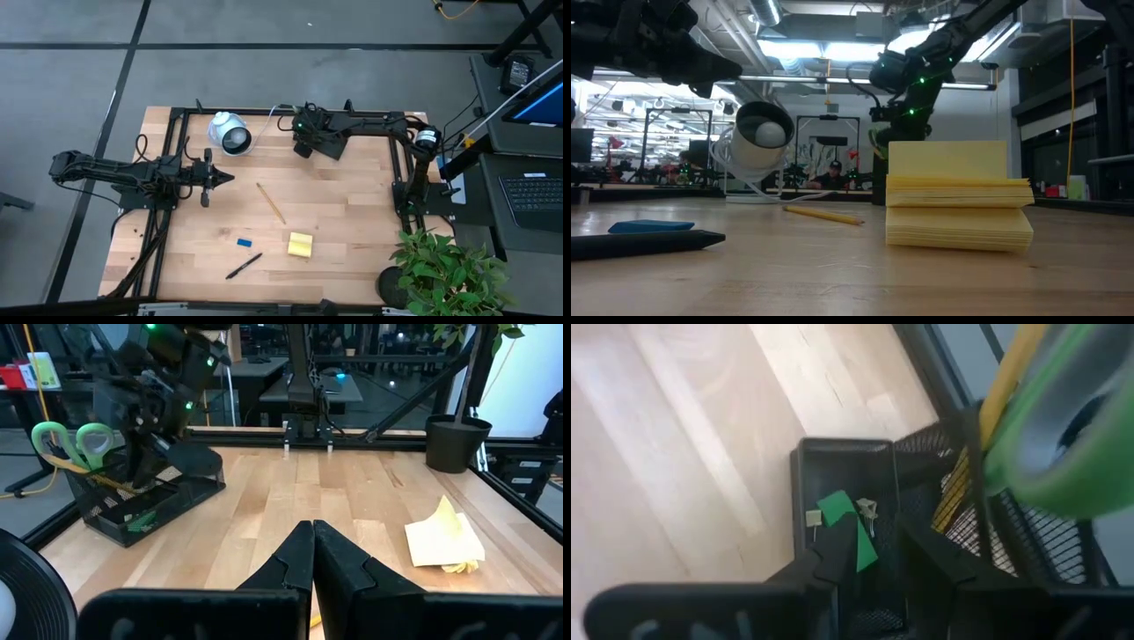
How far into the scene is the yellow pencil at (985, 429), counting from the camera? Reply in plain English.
The range from the camera to the yellow pencil at (985, 429) is 0.095 meters.
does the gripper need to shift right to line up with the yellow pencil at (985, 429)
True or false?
true
